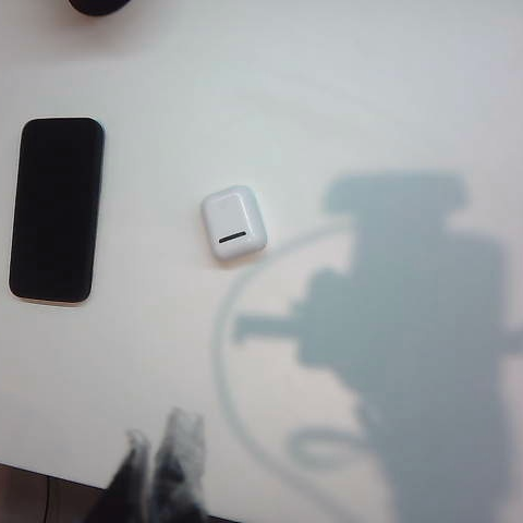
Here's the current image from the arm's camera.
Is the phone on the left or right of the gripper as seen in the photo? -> Left.
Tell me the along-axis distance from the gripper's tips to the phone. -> 35.5 cm.
